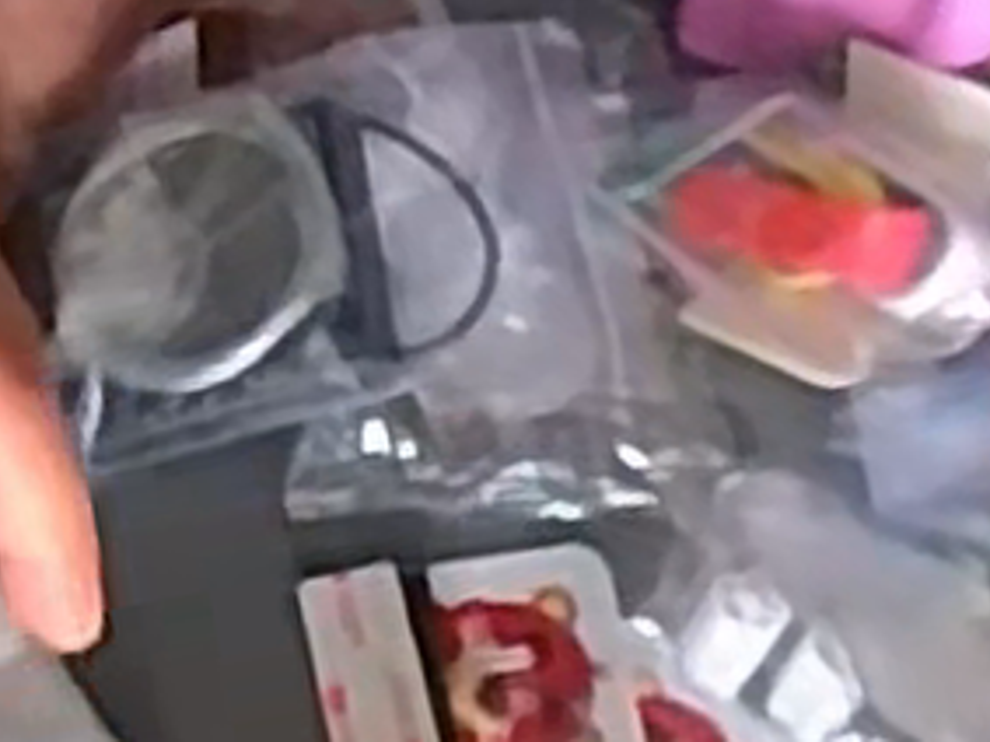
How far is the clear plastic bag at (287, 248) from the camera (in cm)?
54.6
